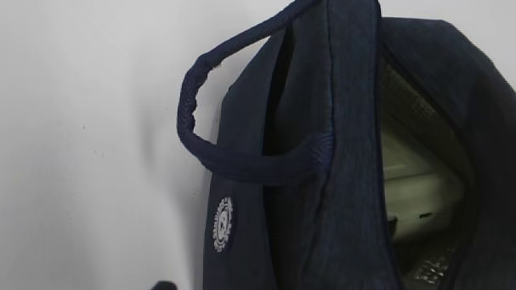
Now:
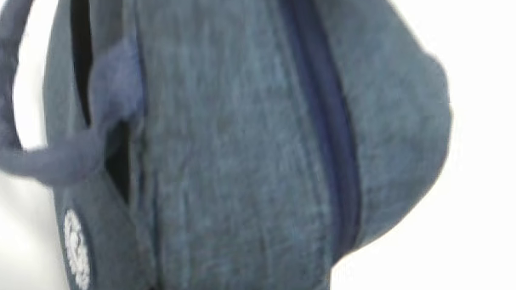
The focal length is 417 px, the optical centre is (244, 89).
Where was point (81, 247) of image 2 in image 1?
[227, 223]
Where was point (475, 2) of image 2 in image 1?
out of view
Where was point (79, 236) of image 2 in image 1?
[228, 216]
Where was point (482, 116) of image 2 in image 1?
out of view
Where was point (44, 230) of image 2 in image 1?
[187, 201]
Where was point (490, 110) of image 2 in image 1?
out of view
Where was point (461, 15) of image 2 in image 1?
out of view
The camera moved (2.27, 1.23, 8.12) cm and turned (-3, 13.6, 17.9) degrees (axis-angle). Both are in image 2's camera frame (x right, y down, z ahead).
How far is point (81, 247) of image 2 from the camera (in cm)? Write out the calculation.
In image 1: (227, 223)
Lens distortion: small
Corrected for the turn = (227, 223) rotated by (3, -13.6, -17.9) degrees = (168, 217)
Shift in x = 168 − 81 = 87 px
Pixels from centre = 168 − 244 = -76 px
Depth = (focal length × move right − pixels from centre × move ahead) ÷ shift = (417 × 2.27 − (-76) × 8.12) ÷ 87 = (946.59 − (-617.12)) ÷ 87 = 1563.71 ÷ 87 = 18.0 cm
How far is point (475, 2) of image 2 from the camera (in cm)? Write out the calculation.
In image 1: out of view, so can't triangulate
Depth by eye ≈ 52.7 cm
